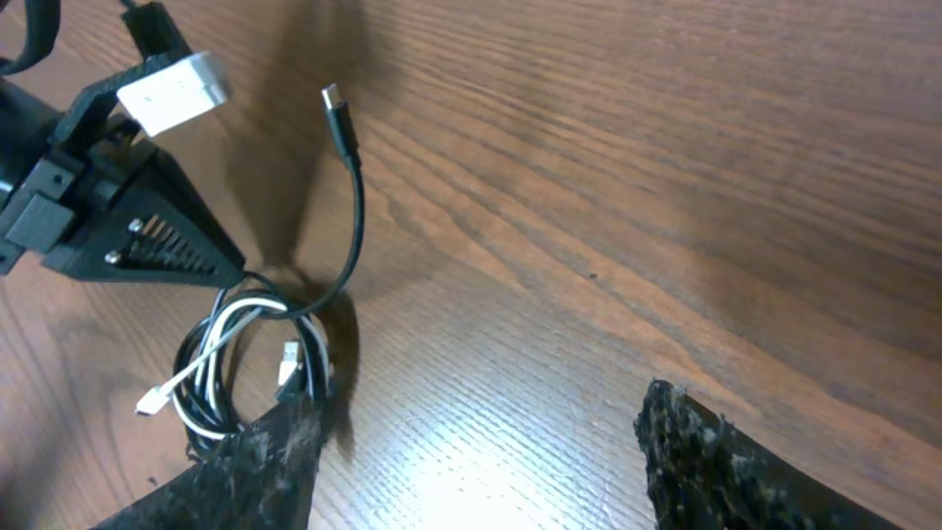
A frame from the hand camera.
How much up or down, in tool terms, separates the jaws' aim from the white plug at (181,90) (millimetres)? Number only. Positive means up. +53
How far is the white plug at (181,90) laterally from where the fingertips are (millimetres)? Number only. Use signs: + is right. -131
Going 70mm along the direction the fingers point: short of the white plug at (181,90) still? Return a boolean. True
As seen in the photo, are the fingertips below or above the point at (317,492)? Above
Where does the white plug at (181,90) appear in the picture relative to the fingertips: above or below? Above
